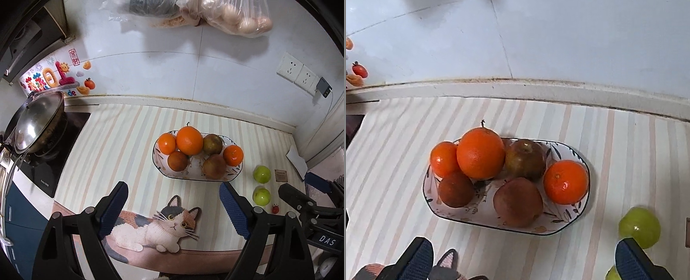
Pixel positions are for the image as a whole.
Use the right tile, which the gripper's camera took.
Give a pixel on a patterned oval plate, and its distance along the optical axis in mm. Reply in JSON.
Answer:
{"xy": [567, 220], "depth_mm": 329}

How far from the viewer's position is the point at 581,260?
0.311m

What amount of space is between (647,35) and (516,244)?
0.386m

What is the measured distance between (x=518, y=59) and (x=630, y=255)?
42.6cm

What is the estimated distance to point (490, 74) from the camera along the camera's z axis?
0.512 m

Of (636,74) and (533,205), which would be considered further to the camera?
(636,74)

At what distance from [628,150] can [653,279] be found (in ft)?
1.207

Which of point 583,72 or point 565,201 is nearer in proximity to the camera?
point 565,201

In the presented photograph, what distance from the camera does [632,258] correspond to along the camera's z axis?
86mm

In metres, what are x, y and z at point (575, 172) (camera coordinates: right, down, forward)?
(0.078, 0.044, 0.331)

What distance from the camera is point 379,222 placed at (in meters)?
0.410

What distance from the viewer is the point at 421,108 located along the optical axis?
0.581 m

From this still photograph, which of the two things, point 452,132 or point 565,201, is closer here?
point 565,201

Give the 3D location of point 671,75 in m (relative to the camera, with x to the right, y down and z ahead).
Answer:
(0.273, -0.125, 0.374)

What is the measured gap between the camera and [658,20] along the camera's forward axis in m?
0.305

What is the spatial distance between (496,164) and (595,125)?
8.00 inches

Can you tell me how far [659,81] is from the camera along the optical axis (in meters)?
0.394

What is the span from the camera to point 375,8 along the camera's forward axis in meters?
0.406
